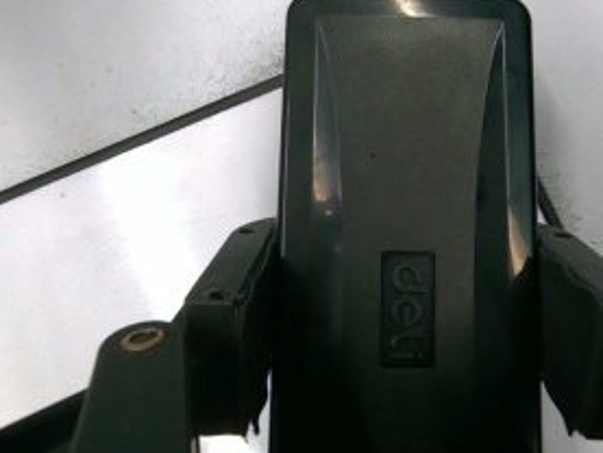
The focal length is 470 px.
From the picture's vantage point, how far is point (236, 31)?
0.446ft

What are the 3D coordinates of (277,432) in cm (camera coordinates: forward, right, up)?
(7.7, -0.4, -3.3)

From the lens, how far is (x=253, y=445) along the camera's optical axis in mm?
107

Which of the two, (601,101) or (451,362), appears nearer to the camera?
(451,362)

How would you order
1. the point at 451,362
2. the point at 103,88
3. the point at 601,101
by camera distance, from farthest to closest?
the point at 103,88 > the point at 601,101 > the point at 451,362

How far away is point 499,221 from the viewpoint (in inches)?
2.96

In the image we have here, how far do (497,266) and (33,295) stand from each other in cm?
11.8

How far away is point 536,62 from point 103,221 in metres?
0.125

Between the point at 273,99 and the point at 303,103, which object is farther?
the point at 273,99

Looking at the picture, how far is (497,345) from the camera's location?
0.073 metres

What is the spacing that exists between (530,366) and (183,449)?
5.5 centimetres

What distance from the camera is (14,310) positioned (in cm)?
13.2

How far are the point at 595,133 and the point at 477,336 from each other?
0.080 metres

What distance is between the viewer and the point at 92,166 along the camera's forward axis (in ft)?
0.438

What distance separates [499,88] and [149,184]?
92mm

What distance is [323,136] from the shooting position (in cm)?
8.0

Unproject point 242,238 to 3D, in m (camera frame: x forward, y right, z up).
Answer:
(0.087, -0.010, -0.002)

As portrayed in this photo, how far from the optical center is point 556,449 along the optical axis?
0.342ft

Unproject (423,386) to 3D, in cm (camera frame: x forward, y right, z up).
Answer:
(7.3, 1.9, -2.5)

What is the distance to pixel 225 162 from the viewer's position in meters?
0.128

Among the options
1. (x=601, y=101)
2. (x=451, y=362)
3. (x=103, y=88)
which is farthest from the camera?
(x=103, y=88)

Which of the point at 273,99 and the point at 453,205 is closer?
the point at 453,205
